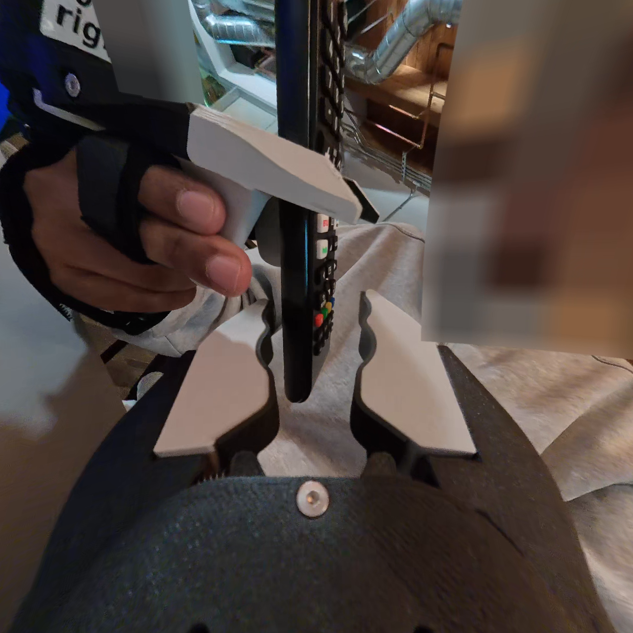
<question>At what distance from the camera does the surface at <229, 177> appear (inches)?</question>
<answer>about 3.2 inches</answer>
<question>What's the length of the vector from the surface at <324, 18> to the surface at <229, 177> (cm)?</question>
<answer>about 6.1 centimetres</answer>
